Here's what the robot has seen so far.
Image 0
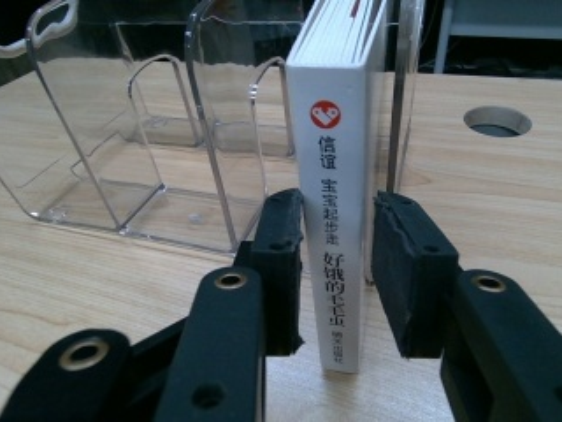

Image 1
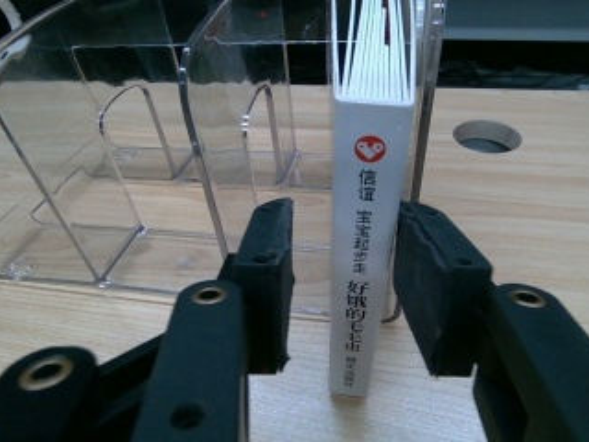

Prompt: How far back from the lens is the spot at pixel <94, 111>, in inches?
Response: 8.2 inches

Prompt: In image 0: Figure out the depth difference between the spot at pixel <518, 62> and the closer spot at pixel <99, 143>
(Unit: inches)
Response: 58.7 inches

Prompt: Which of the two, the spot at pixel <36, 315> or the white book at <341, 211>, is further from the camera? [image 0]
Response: the spot at pixel <36, 315>

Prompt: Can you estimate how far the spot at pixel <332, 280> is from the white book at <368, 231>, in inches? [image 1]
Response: 0.8 inches

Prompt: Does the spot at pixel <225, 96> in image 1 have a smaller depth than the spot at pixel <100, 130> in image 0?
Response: yes

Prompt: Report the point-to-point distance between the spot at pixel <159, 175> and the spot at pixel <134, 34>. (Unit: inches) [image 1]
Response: 4.1 inches

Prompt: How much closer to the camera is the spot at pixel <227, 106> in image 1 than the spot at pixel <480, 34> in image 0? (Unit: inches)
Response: 50.7 inches

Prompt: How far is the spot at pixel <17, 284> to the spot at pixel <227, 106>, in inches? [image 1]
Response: 6.8 inches

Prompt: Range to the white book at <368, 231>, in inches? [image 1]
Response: 3.7 inches

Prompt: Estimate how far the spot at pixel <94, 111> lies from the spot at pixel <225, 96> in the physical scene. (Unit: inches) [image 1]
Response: 3.3 inches

